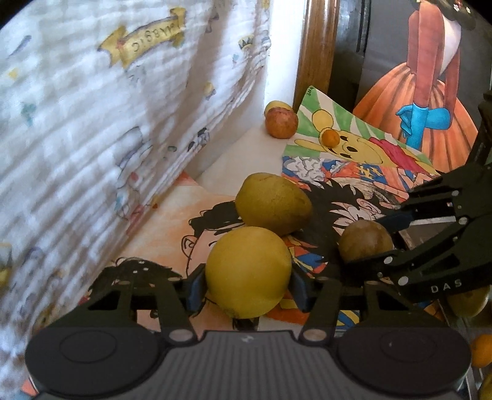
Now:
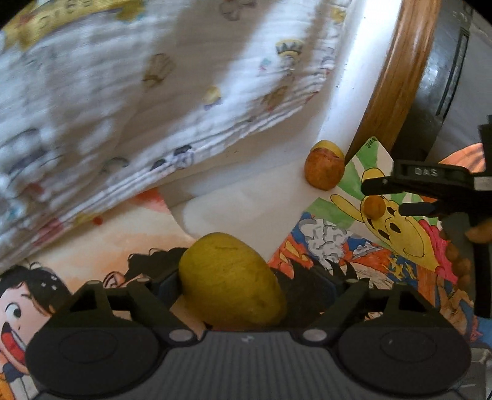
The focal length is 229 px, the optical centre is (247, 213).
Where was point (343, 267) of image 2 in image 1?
[328, 182]
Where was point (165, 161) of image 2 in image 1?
[194, 142]
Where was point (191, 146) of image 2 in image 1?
[206, 128]
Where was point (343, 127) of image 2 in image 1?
[283, 86]
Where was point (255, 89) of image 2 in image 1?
[233, 77]
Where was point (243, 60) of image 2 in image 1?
[221, 59]
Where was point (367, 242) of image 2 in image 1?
[336, 161]
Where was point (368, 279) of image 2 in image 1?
[348, 185]
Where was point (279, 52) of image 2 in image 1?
[241, 47]
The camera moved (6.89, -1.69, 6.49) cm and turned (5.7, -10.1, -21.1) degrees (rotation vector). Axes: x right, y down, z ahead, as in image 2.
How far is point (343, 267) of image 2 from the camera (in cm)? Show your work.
Same point in image 1: (328, 182)
Lens distortion: too large to triangulate
Estimated depth ≈ 21.7 cm
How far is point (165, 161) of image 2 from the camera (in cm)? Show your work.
Same point in image 1: (194, 142)
Lens distortion: too large to triangulate
Estimated depth ≈ 15.2 cm
